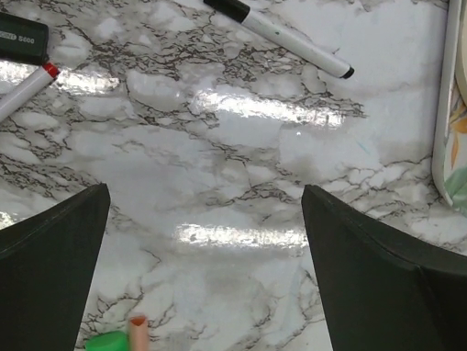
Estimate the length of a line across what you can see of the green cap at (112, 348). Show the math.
Actual size ≈ 2.7 cm
Edge pixels: (85, 348), (127, 348)
Size in the image = 127 - 85 = 42 px
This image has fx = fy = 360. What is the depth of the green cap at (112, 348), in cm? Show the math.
Distance from the camera = focal length × actual size / size in the image = 360 × 2.7 / 42 = 23.1 cm
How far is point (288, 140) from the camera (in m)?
0.269
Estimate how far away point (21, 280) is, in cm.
8.6
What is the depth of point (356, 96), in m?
0.281
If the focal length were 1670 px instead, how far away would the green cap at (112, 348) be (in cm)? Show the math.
Distance from the camera = focal length × actual size / size in the image = 1670 × 2.7 / 42 = 107.4 cm
